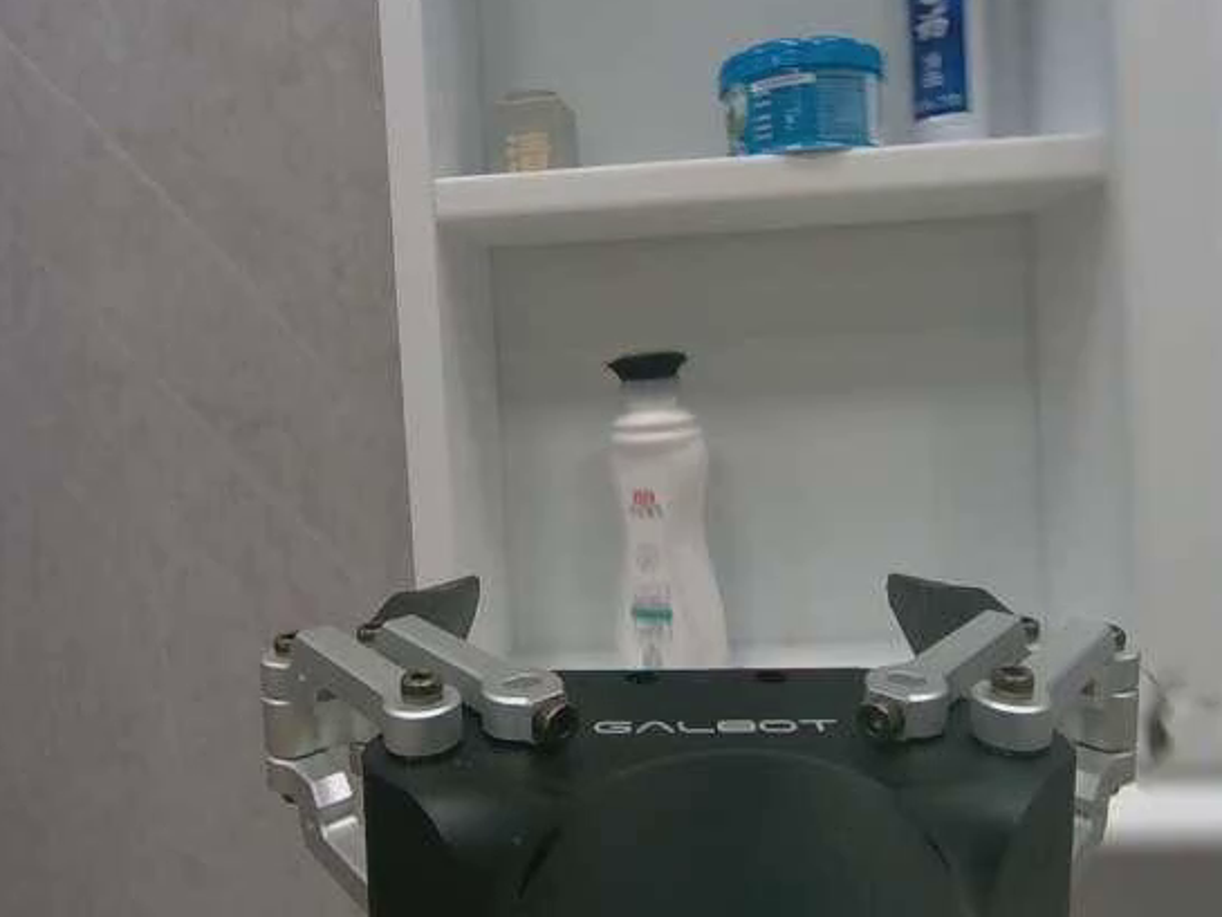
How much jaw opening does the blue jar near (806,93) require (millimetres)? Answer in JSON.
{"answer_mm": 62}
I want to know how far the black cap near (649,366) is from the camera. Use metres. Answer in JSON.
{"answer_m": 0.375}
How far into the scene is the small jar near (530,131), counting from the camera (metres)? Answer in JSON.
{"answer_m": 0.383}
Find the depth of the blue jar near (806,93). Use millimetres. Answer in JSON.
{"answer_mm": 340}
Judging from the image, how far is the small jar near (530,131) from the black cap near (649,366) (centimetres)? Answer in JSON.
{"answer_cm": 11.5}
